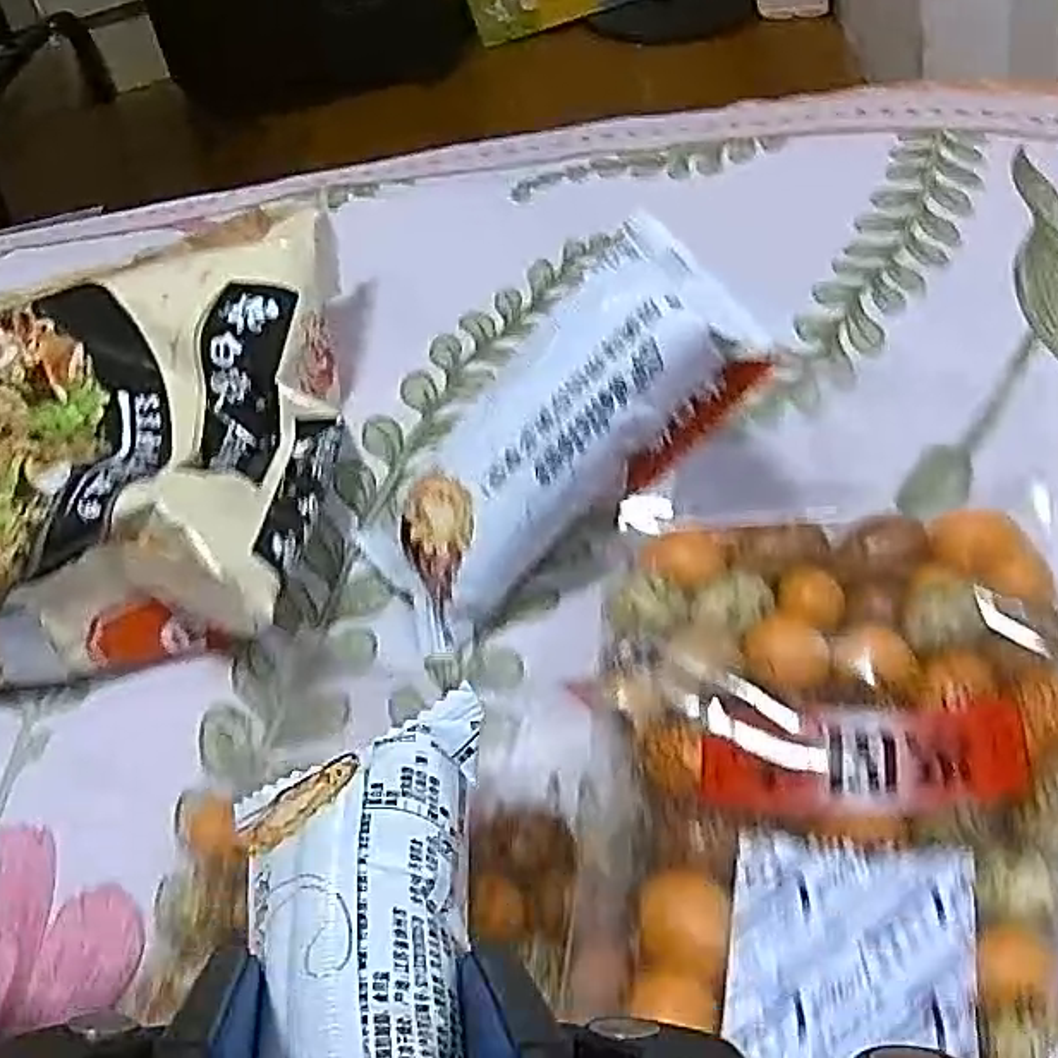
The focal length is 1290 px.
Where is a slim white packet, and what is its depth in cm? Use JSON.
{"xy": [641, 363], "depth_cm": 24.6}
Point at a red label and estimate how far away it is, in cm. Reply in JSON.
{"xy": [851, 758], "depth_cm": 20.1}
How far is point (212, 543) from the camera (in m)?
0.267
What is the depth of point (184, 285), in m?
0.328
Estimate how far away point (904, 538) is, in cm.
22.9
